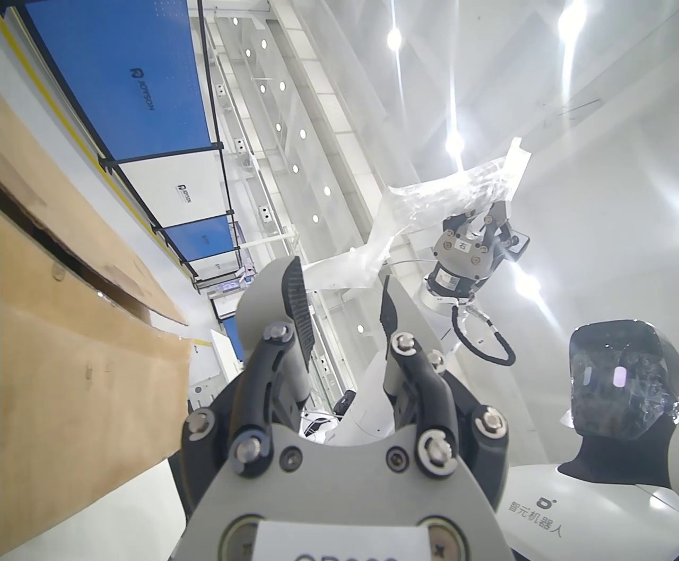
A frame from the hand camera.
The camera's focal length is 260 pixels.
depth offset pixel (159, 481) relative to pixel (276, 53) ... -762 centimetres.
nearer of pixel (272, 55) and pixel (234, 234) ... Pixel (234, 234).
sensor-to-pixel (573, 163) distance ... 402 centimetres.
